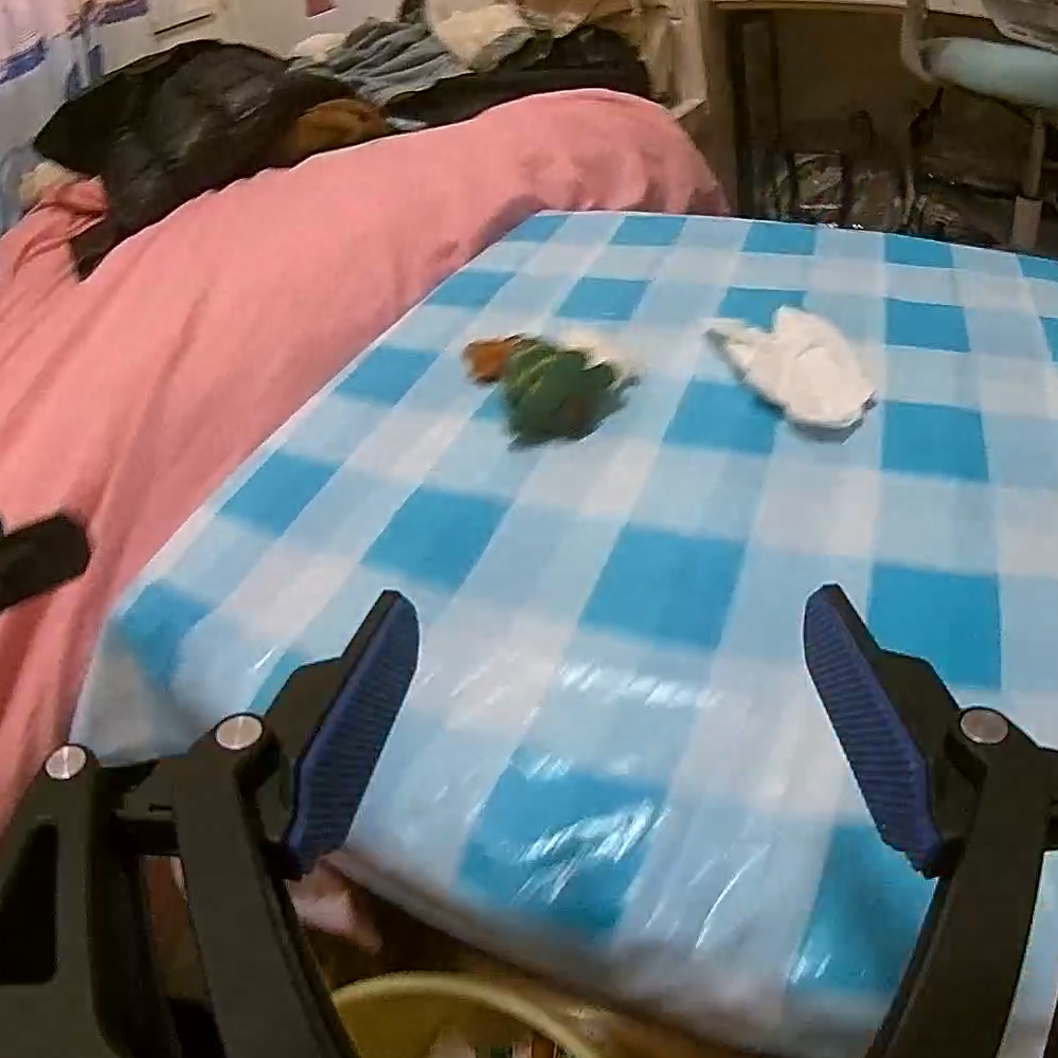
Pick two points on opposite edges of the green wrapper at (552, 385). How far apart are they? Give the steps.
True span ~ 5.4 cm
Edge pixels: (548, 339), (558, 437)
Span in pixels = sqrt((558 - 548)**2 + (437 - 339)**2) = 99 px
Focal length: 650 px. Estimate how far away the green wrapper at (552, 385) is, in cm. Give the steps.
Distance from the camera = focal length * true span / span in pixels = 650 * 5.4 / 99 = 35.5 cm
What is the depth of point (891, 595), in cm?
23.1
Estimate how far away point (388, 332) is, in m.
0.451
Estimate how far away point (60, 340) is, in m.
0.437
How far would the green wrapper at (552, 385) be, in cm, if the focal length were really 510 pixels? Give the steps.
Distance from the camera = focal length * true span / span in pixels = 510 * 5.4 / 99 = 27.8 cm
